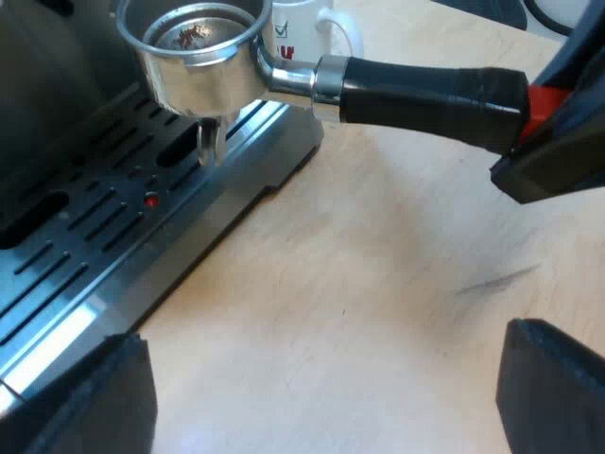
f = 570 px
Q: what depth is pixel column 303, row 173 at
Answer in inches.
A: ~19.0 inches
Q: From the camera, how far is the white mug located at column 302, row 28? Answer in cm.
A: ~48.1 centimeters
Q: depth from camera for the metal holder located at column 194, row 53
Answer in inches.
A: ~8.5 inches
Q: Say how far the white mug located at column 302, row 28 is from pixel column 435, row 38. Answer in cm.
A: ~18.4 centimeters
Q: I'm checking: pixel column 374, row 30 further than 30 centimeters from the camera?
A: yes
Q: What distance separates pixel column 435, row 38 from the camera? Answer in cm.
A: ~60.0 centimeters
